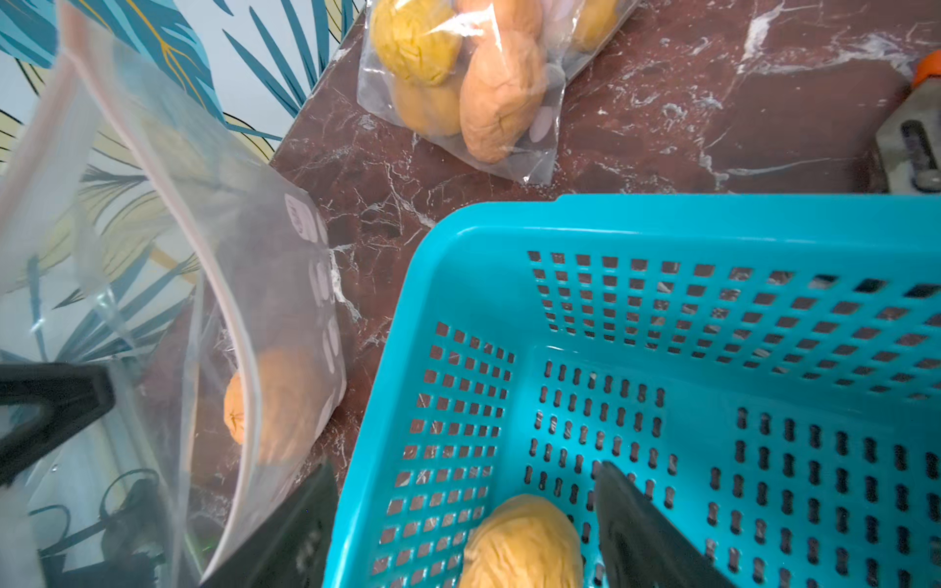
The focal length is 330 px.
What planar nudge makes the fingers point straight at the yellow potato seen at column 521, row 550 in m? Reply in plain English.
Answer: 0.026 m right and 0.075 m down to line up with the yellow potato seen at column 521, row 550.
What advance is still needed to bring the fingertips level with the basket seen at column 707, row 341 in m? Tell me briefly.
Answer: About 0.072 m along the axis.
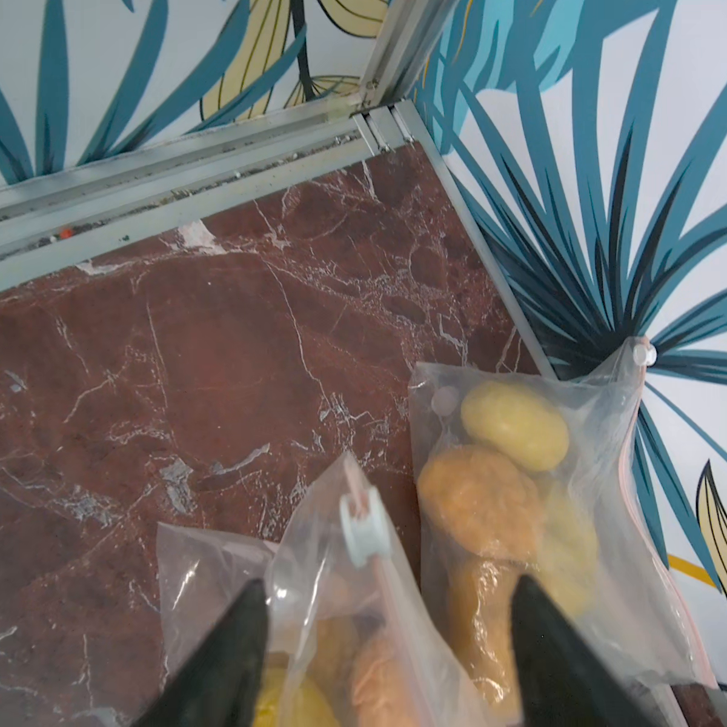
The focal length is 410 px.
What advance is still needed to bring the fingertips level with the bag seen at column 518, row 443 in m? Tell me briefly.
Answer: About 0.160 m along the axis.
